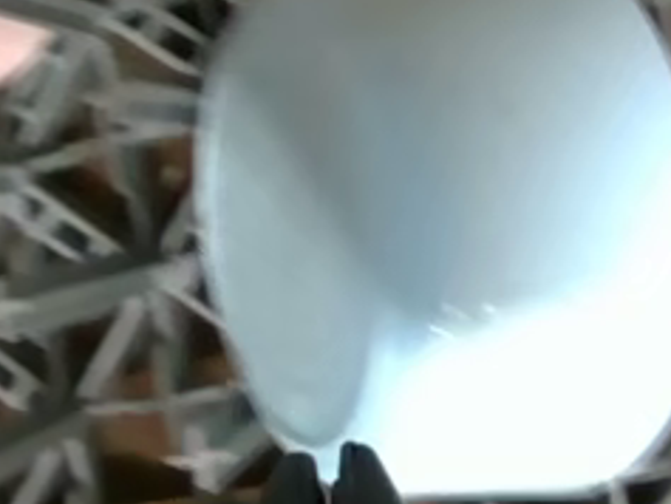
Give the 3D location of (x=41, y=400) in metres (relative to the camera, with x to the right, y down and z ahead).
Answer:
(-0.087, 0.044, 0.273)

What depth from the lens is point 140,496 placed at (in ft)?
0.938

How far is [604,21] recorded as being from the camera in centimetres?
14.2

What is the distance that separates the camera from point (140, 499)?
0.939 ft

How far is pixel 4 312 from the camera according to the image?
19.5cm

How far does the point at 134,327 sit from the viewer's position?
27.2 centimetres

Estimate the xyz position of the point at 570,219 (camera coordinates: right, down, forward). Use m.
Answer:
(0.035, -0.005, 0.136)

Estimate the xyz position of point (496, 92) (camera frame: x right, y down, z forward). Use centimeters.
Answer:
(2.4, -2.4, 13.9)

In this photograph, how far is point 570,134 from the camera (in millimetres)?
137

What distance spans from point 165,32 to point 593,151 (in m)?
0.158

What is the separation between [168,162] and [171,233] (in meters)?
0.022

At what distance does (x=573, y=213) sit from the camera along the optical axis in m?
0.136

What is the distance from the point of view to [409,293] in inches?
5.50

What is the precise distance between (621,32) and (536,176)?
1.10 inches

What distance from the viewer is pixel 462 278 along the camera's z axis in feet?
0.452
